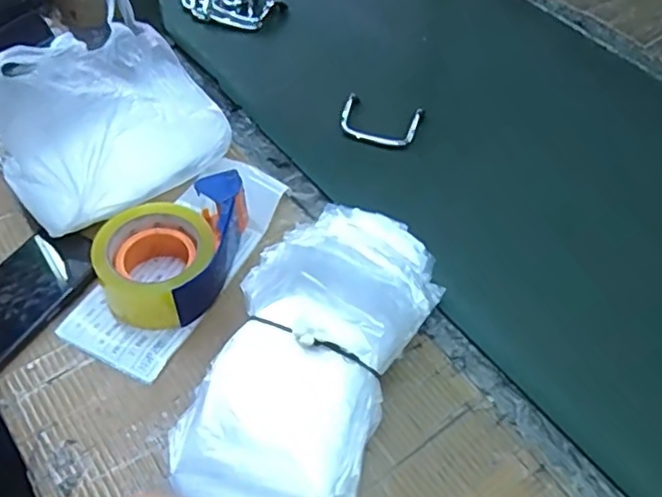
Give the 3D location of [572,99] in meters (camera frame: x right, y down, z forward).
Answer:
(0.321, -0.198, 0.836)

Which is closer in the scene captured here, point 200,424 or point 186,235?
point 200,424

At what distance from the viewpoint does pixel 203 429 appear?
451 millimetres

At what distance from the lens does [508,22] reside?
36.22 inches

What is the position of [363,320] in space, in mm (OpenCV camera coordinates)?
(25, 57, 494)

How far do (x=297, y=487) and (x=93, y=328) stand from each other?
0.782 feet

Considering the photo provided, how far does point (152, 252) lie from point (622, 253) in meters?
0.521

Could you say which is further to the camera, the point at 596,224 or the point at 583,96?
the point at 583,96

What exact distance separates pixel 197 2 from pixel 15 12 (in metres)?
0.233

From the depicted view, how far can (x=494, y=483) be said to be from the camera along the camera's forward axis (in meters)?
0.487

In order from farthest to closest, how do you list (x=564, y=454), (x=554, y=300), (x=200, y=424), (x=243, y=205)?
(x=554, y=300) → (x=243, y=205) → (x=564, y=454) → (x=200, y=424)

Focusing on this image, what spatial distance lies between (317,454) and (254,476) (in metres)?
0.046

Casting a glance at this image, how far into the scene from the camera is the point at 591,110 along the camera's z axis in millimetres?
822

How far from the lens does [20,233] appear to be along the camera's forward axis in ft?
2.076

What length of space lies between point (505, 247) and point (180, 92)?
1.334 feet

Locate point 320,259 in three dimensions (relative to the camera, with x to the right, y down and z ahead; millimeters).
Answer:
(-8, 9, 500)

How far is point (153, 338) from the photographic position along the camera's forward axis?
54.9cm

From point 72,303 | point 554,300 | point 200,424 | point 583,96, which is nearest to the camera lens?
point 200,424

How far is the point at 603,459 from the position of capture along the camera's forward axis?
0.662 metres

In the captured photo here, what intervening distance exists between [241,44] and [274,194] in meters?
0.313

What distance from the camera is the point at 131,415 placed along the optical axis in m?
0.504

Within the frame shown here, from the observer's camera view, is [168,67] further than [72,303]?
Yes

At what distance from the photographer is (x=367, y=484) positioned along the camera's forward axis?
1.571 feet
